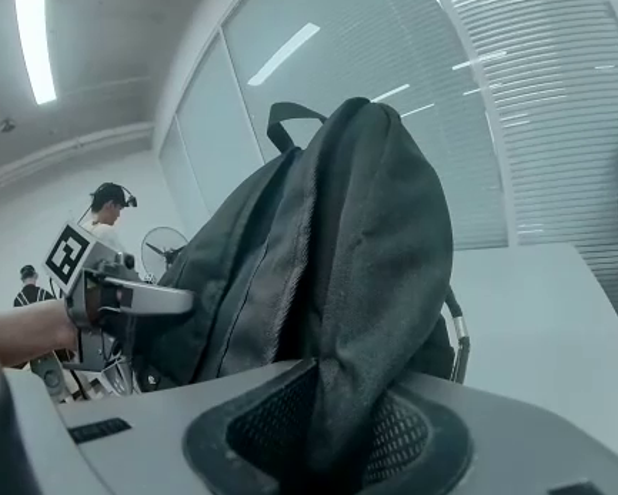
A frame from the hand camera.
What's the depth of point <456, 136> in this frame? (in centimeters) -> 55 cm
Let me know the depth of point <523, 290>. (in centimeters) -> 36 cm
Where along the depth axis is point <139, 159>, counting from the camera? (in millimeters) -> 2459 mm
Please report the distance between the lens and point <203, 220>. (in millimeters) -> 2110 mm
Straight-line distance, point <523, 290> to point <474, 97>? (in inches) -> 22 in
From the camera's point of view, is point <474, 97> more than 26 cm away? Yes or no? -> yes
